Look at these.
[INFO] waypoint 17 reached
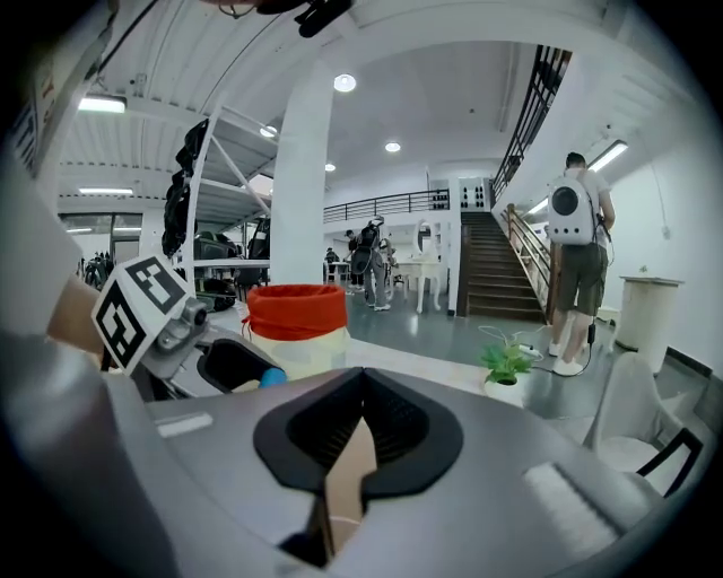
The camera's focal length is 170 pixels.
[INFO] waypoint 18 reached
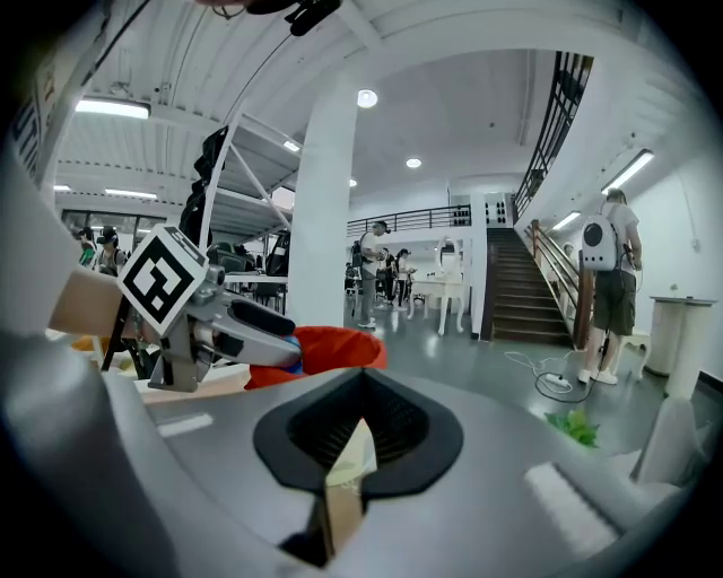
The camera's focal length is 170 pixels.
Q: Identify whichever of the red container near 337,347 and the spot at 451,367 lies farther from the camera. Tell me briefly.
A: Looks like the spot at 451,367.
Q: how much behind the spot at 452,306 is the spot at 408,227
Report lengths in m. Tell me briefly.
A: Estimated 2.73 metres.
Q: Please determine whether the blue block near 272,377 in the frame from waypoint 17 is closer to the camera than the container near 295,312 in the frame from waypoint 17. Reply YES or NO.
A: YES
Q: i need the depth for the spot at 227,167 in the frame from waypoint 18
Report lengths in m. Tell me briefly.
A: 0.92 metres, roughly.
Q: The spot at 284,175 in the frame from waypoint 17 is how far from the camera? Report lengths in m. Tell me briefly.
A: It's 0.85 metres away.
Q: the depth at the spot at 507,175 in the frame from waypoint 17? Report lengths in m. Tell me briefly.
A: Close to 3.26 metres.
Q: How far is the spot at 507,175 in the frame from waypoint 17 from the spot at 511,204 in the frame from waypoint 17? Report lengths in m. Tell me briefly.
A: My estimate is 0.99 metres.
